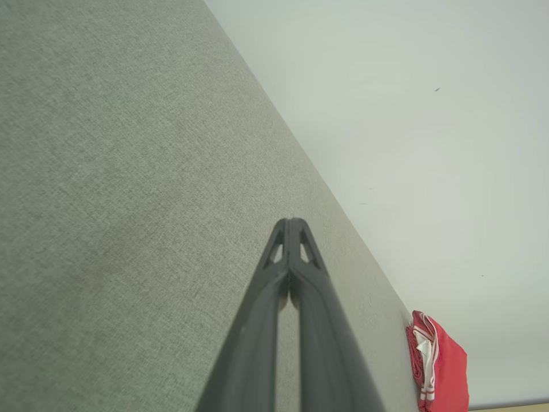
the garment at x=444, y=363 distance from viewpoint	19.0 inches
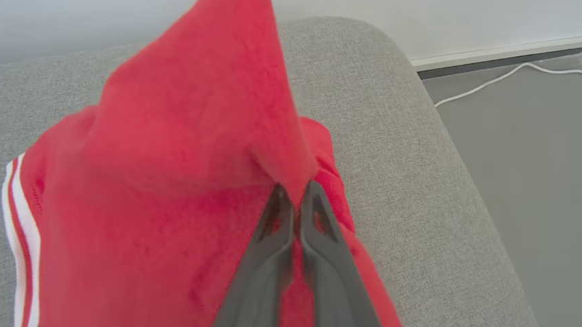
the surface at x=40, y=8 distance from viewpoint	14.4 inches
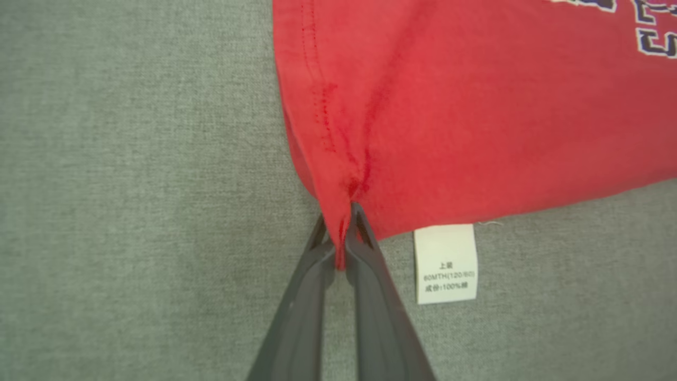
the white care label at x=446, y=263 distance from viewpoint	3.9 inches
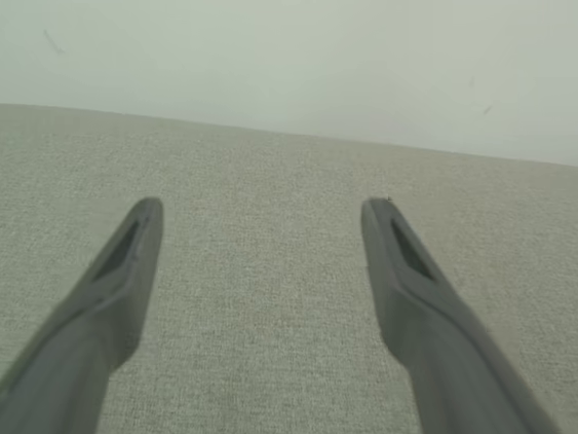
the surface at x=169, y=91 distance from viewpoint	24.6 inches
